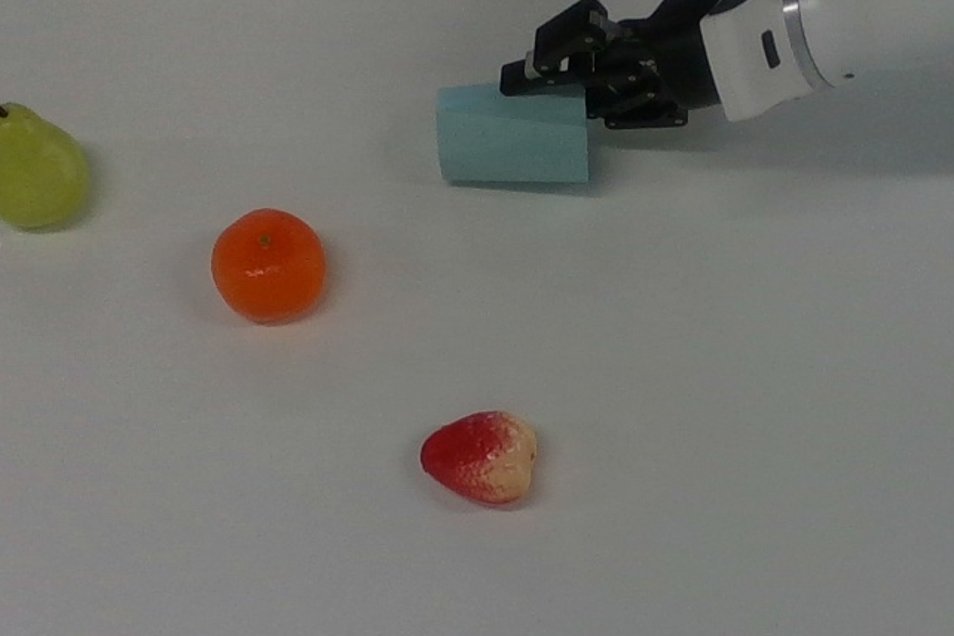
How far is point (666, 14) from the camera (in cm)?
84.0
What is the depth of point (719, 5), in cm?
77.8
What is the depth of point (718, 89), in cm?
84.3
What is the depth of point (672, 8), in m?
0.84
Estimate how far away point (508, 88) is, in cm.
91.6
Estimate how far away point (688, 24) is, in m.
0.83
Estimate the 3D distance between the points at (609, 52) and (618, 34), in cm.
1.4
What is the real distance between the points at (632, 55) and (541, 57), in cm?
6.0
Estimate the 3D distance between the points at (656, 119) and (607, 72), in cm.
7.6
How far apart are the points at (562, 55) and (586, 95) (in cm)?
7.9
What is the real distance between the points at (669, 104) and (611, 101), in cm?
4.4
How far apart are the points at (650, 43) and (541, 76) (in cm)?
9.1
